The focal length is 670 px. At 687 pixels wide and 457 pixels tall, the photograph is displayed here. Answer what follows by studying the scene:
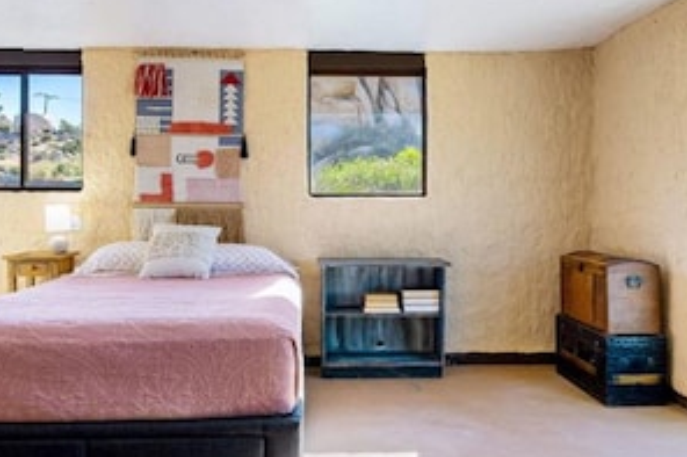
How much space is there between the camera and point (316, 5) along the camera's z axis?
397 centimetres

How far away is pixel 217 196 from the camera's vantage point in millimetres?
5081

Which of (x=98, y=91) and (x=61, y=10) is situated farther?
(x=98, y=91)

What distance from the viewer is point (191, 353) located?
8.54 ft

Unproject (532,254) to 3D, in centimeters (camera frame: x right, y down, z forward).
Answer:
(147, 19, 516)

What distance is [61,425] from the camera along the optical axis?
102 inches

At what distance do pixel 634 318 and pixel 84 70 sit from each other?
13.8 ft

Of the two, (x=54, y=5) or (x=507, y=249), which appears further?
(x=507, y=249)

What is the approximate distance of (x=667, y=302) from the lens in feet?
13.4

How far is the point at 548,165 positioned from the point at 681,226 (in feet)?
4.51

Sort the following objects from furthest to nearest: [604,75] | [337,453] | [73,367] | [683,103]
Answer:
[604,75]
[683,103]
[337,453]
[73,367]

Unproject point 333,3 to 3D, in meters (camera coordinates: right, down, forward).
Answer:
(-0.06, -1.32, 3.92)

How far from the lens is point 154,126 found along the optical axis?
5054 millimetres

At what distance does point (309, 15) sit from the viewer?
4164 millimetres

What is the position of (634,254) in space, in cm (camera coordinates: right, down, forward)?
(195, 17, 445)

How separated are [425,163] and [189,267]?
1.99 m

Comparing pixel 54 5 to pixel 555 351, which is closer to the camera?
pixel 54 5

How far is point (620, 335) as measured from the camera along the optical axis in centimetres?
405

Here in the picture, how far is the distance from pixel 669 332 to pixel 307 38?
121 inches

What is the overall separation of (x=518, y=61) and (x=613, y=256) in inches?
65.4

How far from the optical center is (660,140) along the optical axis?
13.6 ft

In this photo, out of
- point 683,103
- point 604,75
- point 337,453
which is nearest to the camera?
point 337,453

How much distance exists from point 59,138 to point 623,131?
4.14m
